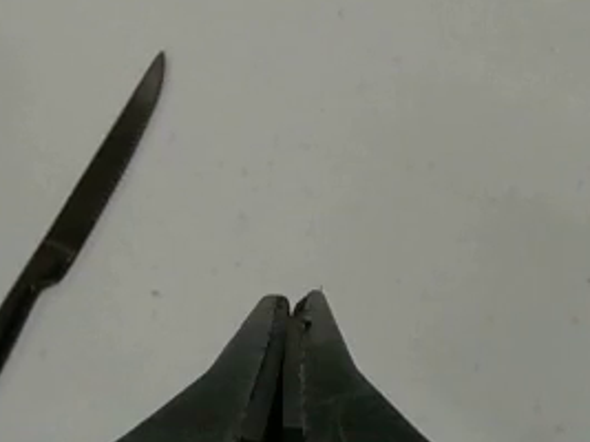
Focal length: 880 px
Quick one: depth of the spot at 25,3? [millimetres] About 464 mm.
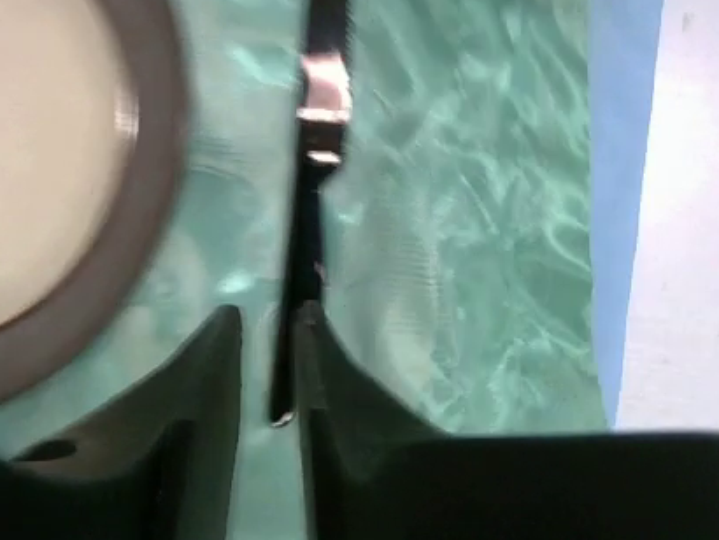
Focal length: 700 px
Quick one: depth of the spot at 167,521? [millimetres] About 63 mm.
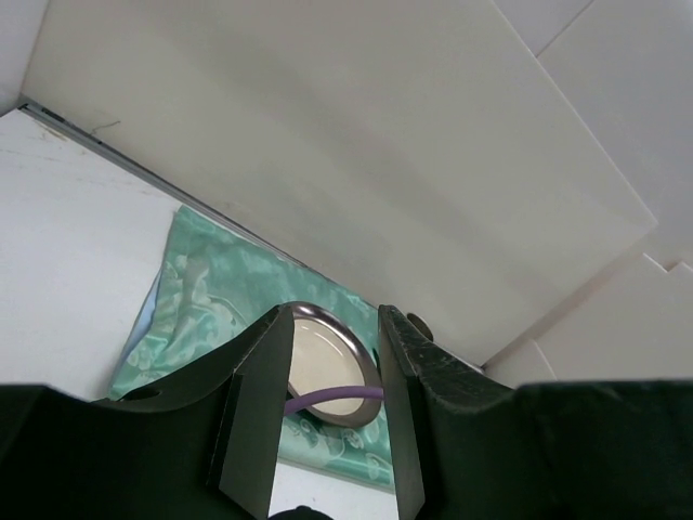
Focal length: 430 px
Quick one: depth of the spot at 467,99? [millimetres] About 727 mm.
